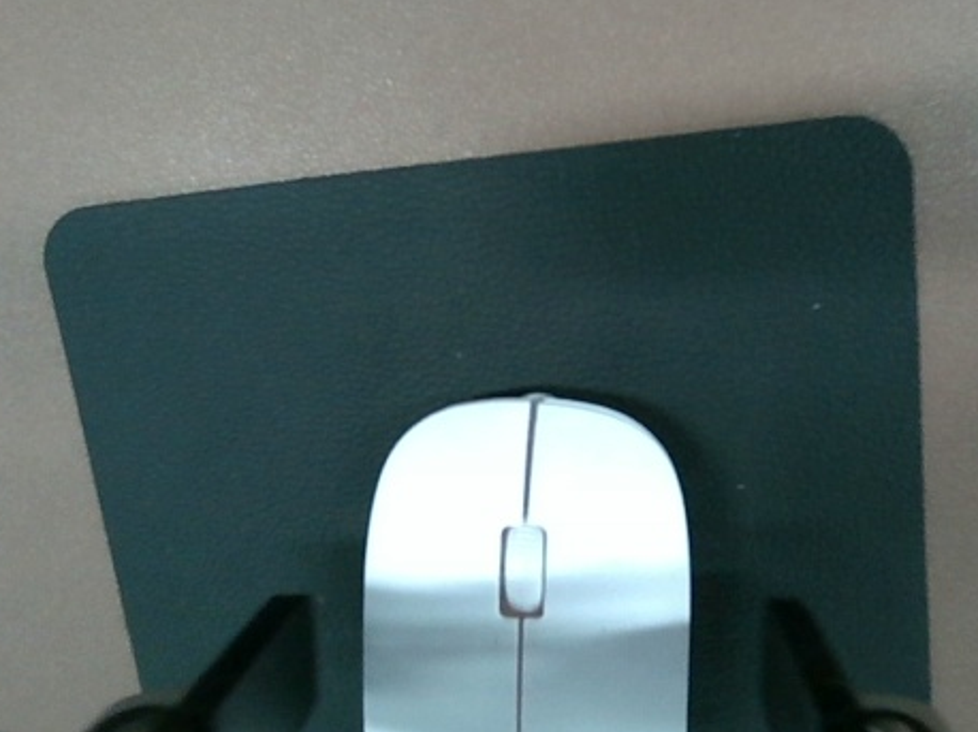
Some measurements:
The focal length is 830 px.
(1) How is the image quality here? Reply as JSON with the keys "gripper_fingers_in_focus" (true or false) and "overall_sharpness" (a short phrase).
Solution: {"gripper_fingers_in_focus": false, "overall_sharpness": "somewhat soft and grainy"}
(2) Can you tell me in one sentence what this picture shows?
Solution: A white computer mouse with a scroll wheel rests on a dark mouse pad on a beige-brown surface, with blurry dark gripper fingers at the bottom edge.
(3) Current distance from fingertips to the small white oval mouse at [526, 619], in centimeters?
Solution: 3.3 centimeters
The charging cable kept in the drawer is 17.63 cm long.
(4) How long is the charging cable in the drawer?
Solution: 17.63 cm
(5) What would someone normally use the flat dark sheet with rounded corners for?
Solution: As a mouse pad
